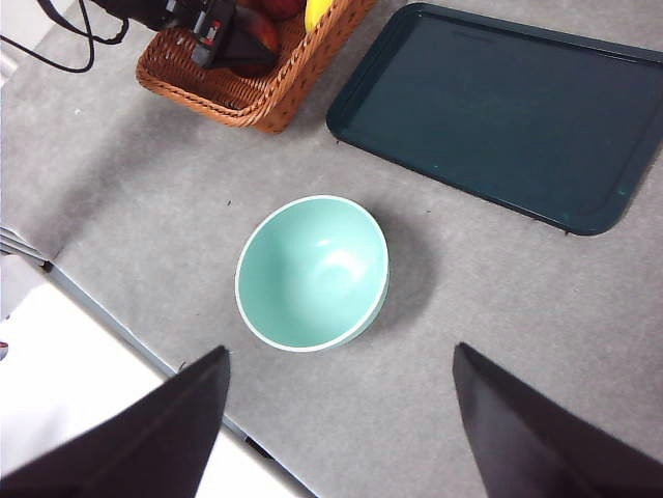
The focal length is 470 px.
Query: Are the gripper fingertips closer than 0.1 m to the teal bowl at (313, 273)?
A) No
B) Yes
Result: A)
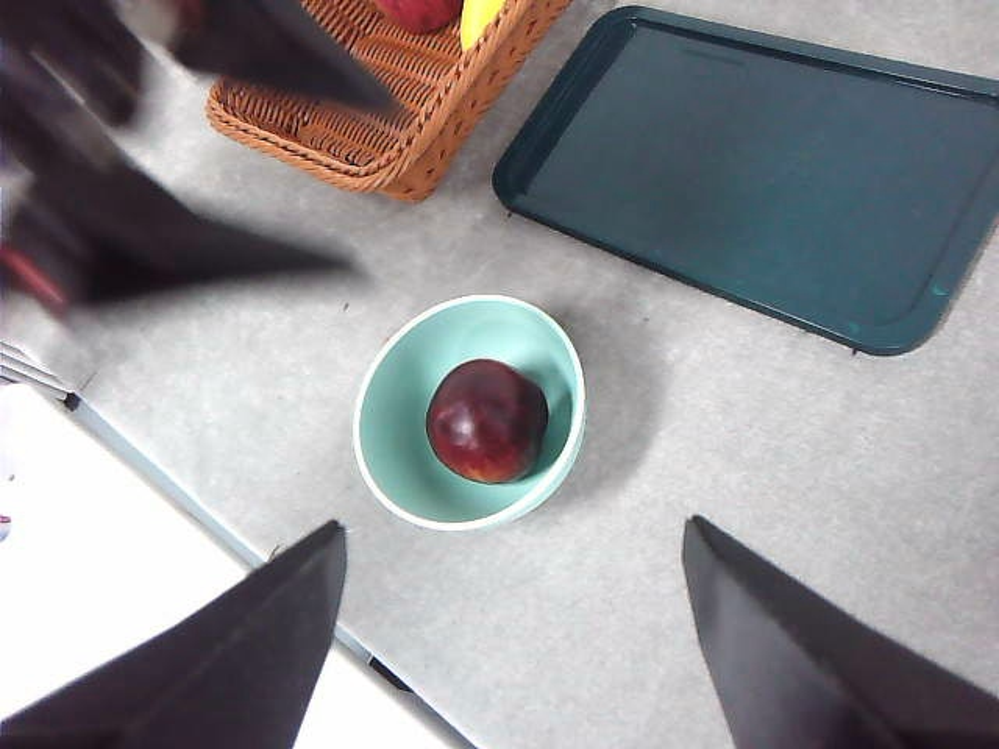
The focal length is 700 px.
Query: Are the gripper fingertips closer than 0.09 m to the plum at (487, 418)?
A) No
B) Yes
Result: A)
